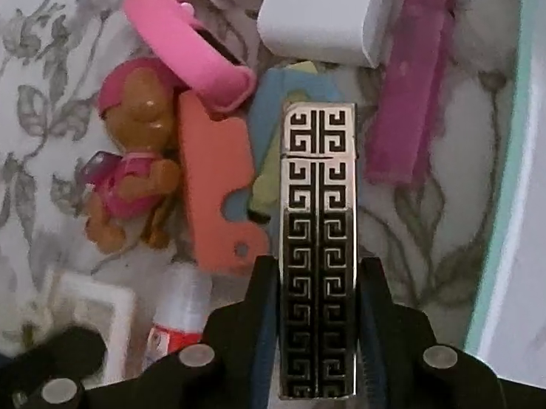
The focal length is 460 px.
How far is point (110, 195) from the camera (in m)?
0.165
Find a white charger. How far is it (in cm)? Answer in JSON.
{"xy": [330, 5], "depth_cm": 15.2}
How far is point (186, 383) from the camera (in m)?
0.071
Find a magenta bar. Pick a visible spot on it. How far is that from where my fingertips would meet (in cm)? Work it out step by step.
Where the fingertips would meet: pixel (315, 276), depth ≈ 12.9 cm
Magenta bar: pixel (404, 125), depth ≈ 14.8 cm
Forward = object depth - fingertip depth = 14.8 - 12.9 = 1.9 cm
Right of the fingertips ≈ 2.9 cm
Down from the fingertips ≈ -4.5 cm
Distance = √(forward² + right² + down²) = √(1.9² + 2.9² + (-4.5)²) = 5.7 cm
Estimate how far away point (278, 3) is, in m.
0.160
